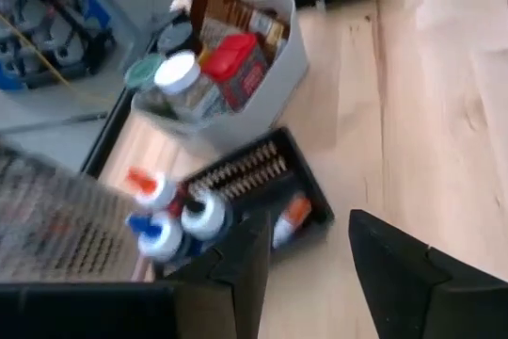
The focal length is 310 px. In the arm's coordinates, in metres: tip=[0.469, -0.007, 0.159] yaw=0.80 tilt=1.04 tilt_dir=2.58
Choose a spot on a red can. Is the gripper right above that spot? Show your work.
Red can: at (234, 67)
Spot straight below the gripper: (367, 319)
Offset right in the image: about -0.086 m
Offset up in the image: about 0.226 m
Image right, in the arm's axes = (cos(yaw), sin(yaw)) = (cos(0.80), sin(0.80)) = (0.697, 0.717)
Image up, in the arm's axes = (-sin(yaw), cos(yaw)) = (-0.717, 0.697)
Move = offset right * image right + offset up * image up = -0.086 * (0.697, 0.717) + 0.226 * (-0.717, 0.697) = (-0.222, 0.096) m
Target = tip + move = (0.469, -0.007) + (-0.222, 0.096) = (0.247, 0.089) m
Distance to move = sqrt((-0.222)^2 + 0.096^2) = 0.242 m
Lined up (within 0.02 m)? 0.242 >= 0.02, so no
